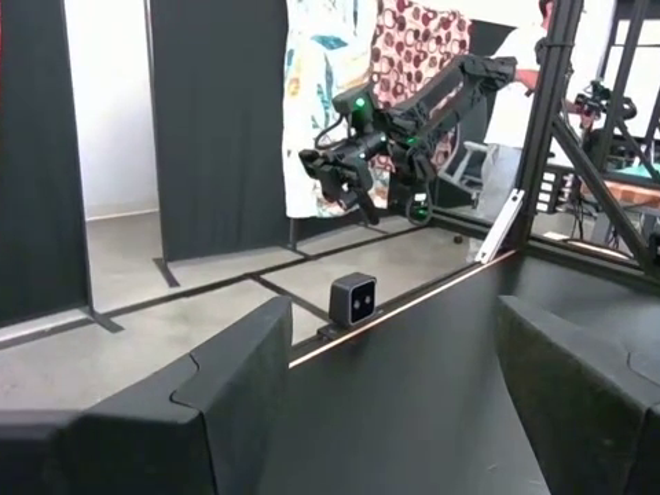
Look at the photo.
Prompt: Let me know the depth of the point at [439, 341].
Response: 46.3 centimeters

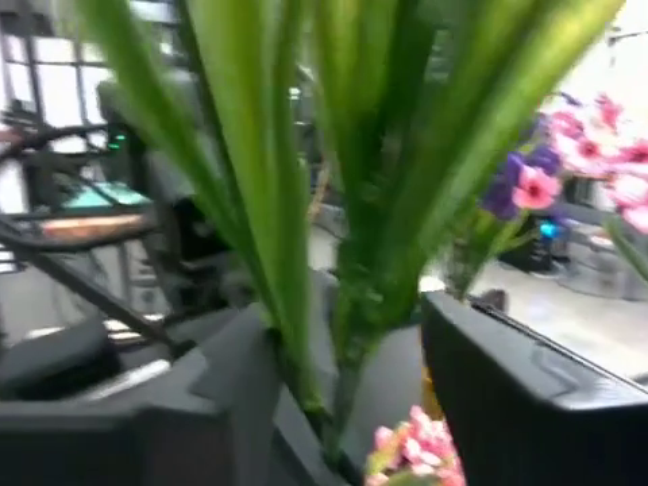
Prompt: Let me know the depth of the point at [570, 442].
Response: 5.4 centimeters

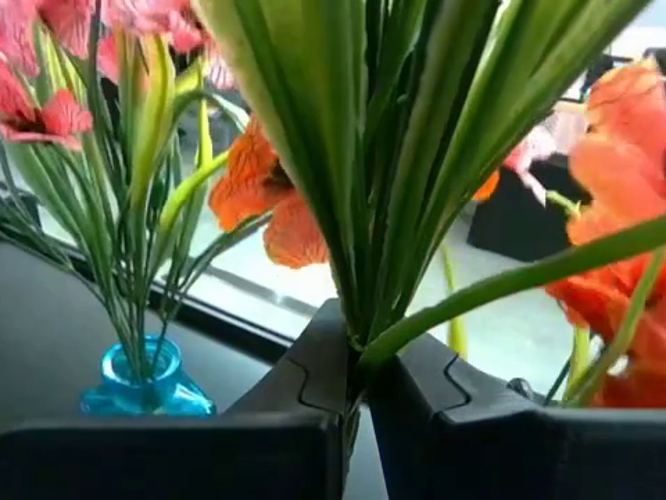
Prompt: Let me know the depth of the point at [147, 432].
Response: 3.4 centimeters

